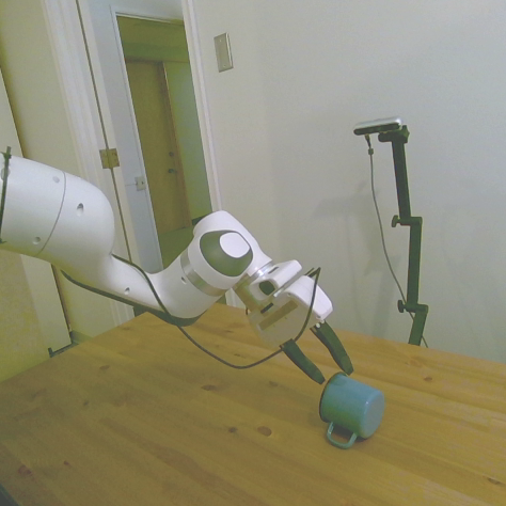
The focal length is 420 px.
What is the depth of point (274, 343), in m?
0.769
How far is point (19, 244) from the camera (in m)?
0.466
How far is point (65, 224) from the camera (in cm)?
47.2
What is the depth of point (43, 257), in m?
0.495
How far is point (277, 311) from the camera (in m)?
0.719
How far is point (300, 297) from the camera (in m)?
0.645
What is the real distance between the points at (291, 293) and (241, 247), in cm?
10.6
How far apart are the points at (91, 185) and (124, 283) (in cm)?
16.4
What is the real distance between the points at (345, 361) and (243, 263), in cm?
23.0
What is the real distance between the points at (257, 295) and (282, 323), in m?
0.073
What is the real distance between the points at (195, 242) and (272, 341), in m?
0.253
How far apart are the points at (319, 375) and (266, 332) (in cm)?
12.0
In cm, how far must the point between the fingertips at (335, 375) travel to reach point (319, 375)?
4.1
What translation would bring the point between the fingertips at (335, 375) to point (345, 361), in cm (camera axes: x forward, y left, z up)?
-3.9, -0.7, 3.4
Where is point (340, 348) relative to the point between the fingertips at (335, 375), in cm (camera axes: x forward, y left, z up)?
-3.7, 0.1, 5.4
